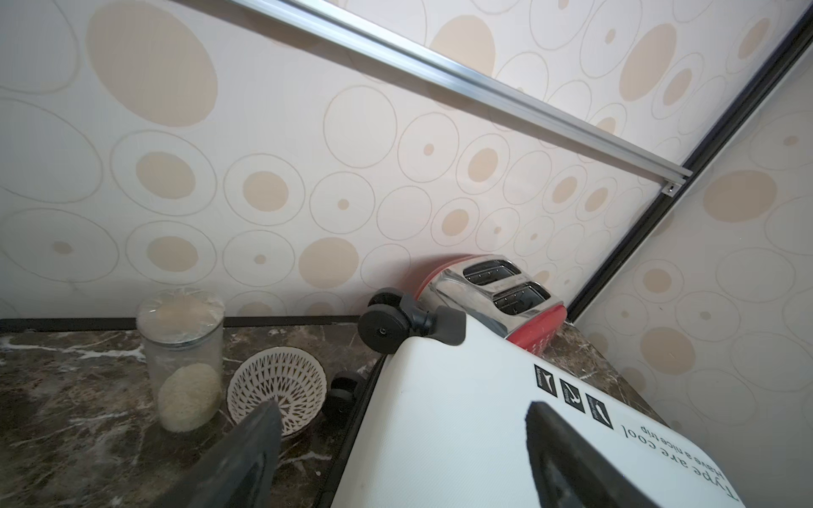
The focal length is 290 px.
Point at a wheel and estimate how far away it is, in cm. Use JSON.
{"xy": [382, 321], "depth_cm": 29.8}
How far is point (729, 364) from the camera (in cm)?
60.0
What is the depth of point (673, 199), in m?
0.69
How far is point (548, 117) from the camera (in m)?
0.45
